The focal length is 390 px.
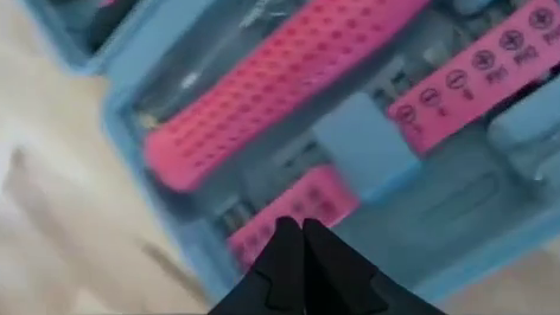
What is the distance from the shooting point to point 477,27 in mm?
111

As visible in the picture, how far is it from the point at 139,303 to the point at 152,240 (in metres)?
0.03

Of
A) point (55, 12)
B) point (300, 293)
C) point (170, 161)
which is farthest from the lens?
point (55, 12)

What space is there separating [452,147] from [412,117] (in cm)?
1.8

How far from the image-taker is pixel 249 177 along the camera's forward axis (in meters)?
0.14

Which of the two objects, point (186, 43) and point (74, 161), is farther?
point (74, 161)

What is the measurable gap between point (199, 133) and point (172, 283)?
8.5cm

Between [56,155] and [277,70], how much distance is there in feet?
0.46

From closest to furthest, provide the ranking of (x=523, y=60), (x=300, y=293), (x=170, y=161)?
(x=300, y=293) < (x=523, y=60) < (x=170, y=161)

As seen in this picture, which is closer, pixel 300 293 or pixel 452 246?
pixel 300 293

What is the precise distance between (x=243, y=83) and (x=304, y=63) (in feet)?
0.06

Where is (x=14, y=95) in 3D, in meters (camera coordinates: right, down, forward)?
(-0.141, -0.033, 0.202)

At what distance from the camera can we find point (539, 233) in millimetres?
106

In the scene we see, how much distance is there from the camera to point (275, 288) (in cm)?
6.4

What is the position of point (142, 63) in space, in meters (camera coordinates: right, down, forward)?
(-0.049, -0.034, 0.139)

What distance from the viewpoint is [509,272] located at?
0.409 ft

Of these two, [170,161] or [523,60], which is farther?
[170,161]

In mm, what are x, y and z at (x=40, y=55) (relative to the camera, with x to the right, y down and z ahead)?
(-121, -52, 193)

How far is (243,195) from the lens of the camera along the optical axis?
0.443ft

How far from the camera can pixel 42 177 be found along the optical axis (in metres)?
0.20

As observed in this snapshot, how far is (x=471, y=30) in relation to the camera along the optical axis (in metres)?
0.11

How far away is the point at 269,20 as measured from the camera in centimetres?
13.3

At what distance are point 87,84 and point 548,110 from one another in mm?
183
